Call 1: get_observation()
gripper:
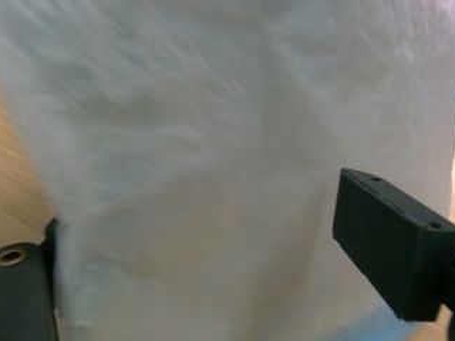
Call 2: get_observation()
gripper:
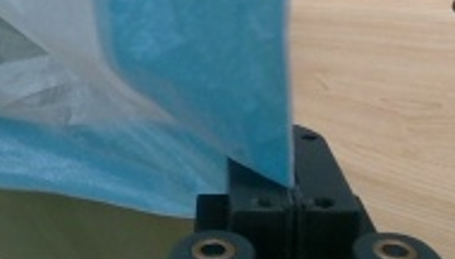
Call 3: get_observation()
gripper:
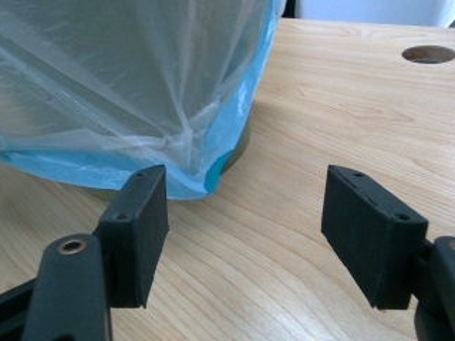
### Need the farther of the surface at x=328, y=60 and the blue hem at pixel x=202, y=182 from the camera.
The surface at x=328, y=60 is farther.

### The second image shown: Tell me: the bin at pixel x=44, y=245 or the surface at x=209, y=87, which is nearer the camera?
The surface at x=209, y=87 is closer.

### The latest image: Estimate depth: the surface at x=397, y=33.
It's 15.3 inches away.

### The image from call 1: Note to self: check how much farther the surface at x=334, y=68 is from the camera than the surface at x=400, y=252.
Looks like 1.7 inches.

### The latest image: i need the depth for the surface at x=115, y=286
2.8 inches.

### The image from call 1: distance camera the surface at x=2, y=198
It's about 9.8 inches away.

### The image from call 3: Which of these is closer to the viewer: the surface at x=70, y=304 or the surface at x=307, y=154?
The surface at x=70, y=304, by the look of it.

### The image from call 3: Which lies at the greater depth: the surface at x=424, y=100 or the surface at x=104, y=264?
The surface at x=424, y=100 is deeper.

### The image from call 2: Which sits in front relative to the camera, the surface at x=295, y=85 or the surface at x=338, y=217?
The surface at x=338, y=217, it seems.

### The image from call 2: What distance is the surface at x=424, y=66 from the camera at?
13.7 inches or so.

